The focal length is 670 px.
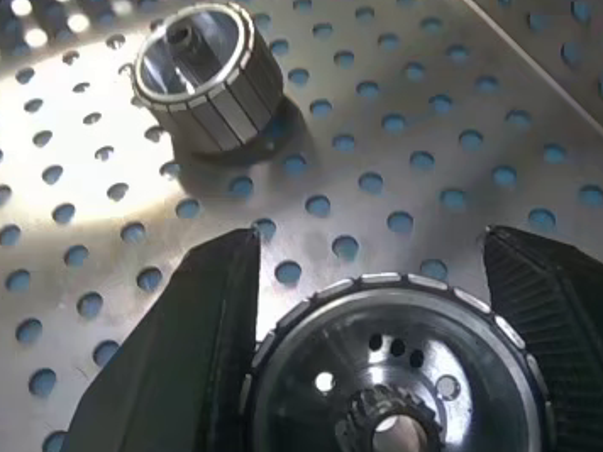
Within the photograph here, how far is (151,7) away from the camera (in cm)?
21.0

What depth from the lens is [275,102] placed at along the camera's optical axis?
171 mm

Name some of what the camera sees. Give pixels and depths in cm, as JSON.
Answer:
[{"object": "roller", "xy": [400, 427], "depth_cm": 8.0}]

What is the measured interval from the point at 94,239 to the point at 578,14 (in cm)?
13.2

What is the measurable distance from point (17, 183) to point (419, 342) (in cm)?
12.9

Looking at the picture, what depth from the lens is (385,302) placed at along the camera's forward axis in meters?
0.089

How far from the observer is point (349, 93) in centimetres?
18.1

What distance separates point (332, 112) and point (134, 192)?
2.22 inches

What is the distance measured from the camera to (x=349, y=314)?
89 mm

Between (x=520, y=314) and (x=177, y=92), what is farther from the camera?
(x=177, y=92)

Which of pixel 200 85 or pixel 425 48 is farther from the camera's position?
pixel 425 48

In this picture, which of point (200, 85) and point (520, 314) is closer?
point (520, 314)

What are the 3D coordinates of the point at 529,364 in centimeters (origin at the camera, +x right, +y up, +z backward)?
(2.9, -1.8, -8.6)

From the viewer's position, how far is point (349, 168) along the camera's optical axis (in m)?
0.167

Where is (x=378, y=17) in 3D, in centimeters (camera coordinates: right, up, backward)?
(2.3, 6.3, -19.6)

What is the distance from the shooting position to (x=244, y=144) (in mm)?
175

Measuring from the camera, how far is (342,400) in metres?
0.086

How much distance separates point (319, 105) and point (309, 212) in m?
0.036
